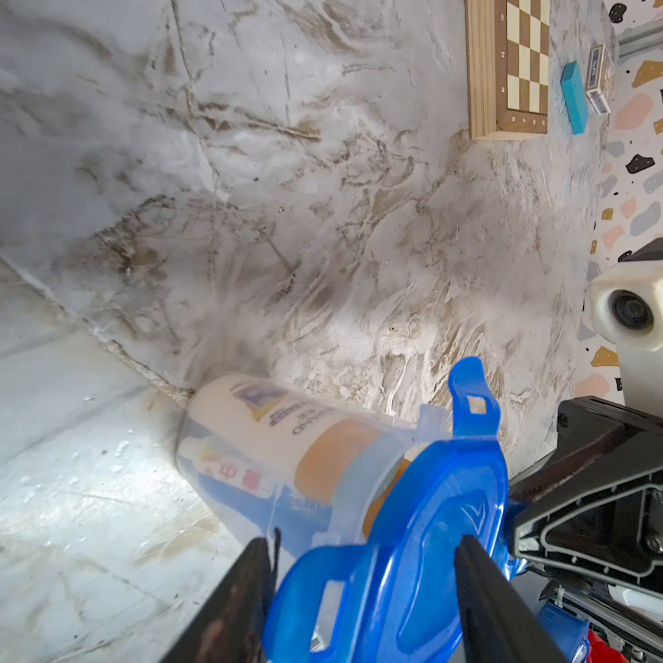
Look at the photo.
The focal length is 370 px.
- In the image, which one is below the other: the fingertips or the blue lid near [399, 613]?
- the blue lid near [399, 613]
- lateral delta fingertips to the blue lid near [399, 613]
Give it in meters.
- 0.008 meters right
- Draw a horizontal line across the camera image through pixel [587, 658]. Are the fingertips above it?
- yes
